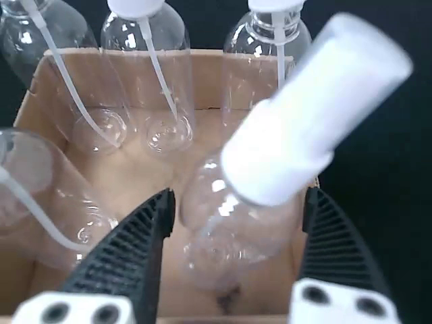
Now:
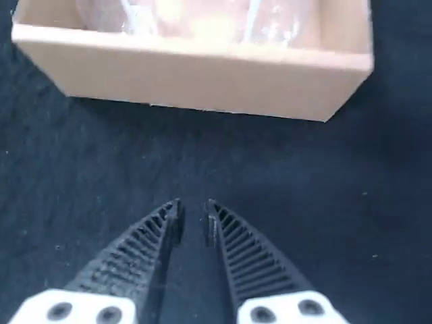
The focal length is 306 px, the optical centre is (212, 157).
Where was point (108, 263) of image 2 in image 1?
on the gripper
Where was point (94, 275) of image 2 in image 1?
on the gripper
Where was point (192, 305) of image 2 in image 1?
out of view
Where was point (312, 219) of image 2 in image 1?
out of view
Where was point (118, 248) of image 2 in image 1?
on the gripper
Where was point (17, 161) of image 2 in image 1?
out of view
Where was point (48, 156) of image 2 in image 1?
out of view
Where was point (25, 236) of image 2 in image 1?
out of view
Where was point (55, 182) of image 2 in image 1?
out of view
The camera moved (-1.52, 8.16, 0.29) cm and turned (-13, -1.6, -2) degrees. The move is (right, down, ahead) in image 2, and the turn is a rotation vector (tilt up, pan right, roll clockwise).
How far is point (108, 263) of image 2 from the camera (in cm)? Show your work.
Same point in image 1: it moves with the camera, so can't triangulate
Depth by eye ≈ 9.1 cm
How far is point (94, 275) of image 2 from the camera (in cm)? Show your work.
Same point in image 1: it moves with the camera, so can't triangulate
Depth by eye ≈ 8.7 cm
